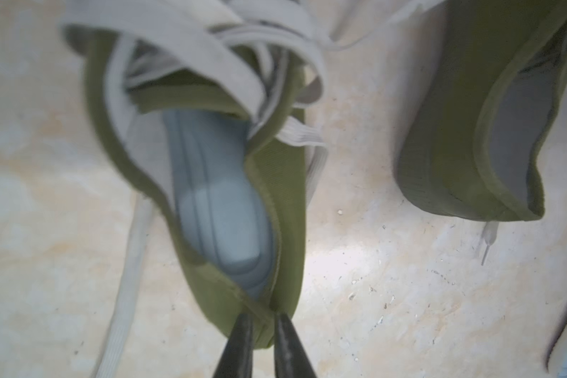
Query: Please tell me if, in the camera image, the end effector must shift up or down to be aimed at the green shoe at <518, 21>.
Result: Up
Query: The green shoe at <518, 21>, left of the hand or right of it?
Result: Right
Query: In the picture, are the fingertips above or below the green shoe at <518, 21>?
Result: Below
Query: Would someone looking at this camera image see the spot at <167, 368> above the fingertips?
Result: No
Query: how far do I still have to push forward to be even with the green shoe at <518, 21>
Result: Approximately 7.8 centimeters
